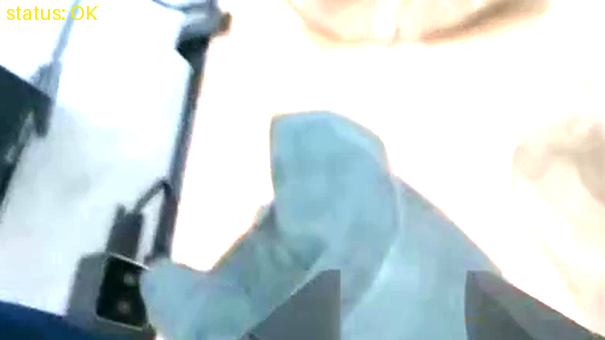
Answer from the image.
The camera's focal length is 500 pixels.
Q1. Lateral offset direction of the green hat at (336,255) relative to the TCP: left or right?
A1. left

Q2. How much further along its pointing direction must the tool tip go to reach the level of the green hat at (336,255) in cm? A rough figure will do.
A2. 13

